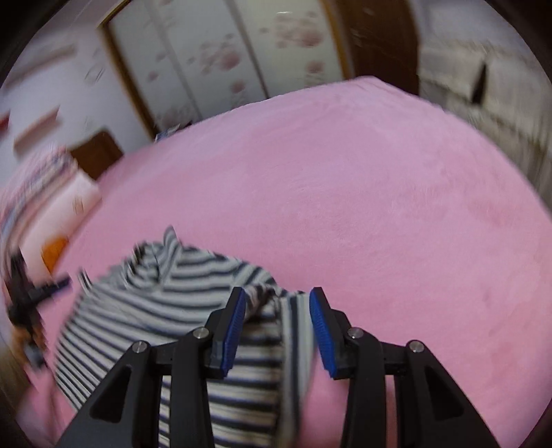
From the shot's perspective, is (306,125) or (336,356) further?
(306,125)

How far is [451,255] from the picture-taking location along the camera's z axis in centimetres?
15.7

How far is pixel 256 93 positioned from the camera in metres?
1.57

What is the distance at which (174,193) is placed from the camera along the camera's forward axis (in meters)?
0.47

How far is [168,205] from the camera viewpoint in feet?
1.40

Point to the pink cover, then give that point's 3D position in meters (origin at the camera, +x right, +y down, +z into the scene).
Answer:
[397,213], at (0.139, -0.027, 0.215)

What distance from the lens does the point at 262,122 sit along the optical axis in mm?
666

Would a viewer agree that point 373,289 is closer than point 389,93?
Yes

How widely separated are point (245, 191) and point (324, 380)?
304mm

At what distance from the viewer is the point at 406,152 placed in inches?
11.25

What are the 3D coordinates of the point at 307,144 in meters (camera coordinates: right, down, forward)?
(0.063, -0.194, 0.411)

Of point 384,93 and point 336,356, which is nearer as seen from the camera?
point 336,356

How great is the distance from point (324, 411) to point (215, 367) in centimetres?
11.2

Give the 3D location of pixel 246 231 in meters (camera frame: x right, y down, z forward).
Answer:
(-0.040, -0.008, 0.277)

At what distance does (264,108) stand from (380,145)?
739mm

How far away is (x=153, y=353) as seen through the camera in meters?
0.07

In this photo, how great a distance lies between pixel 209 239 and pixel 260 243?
0.278ft

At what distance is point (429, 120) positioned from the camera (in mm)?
341
